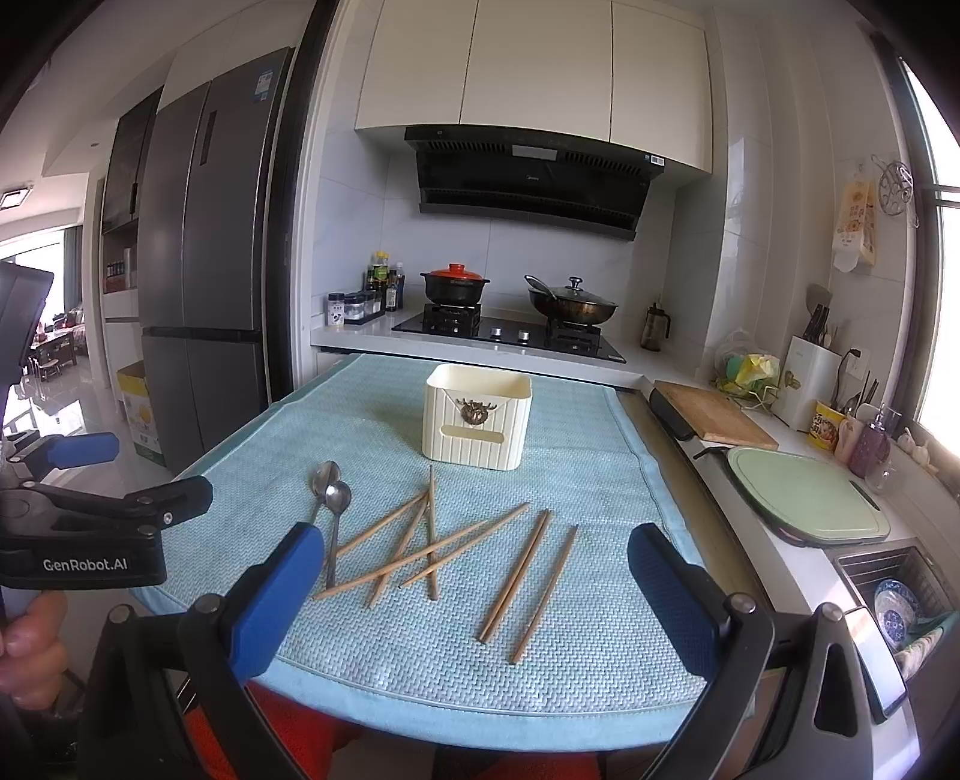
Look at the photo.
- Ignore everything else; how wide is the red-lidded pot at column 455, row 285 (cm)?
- 21.2 cm
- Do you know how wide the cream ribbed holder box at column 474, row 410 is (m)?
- 0.159 m
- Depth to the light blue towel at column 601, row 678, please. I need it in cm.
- 26.5 cm
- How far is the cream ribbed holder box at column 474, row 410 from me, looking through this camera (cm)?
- 55.0 cm
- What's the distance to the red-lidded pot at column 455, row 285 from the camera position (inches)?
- 48.1 in
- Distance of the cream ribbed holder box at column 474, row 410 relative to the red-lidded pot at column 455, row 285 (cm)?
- 80.5 cm
